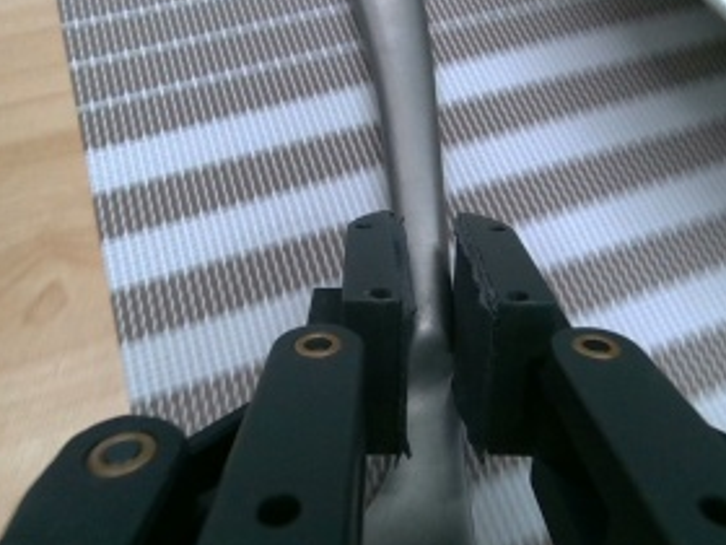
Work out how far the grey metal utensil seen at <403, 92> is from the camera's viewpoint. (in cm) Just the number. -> 11.8
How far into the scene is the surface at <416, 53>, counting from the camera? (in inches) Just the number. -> 4.8
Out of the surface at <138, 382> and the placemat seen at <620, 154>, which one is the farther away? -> placemat seen at <620, 154>
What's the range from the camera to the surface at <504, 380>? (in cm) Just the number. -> 7.8
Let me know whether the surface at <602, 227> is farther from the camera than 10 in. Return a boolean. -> false
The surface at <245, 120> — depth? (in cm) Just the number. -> 12.9
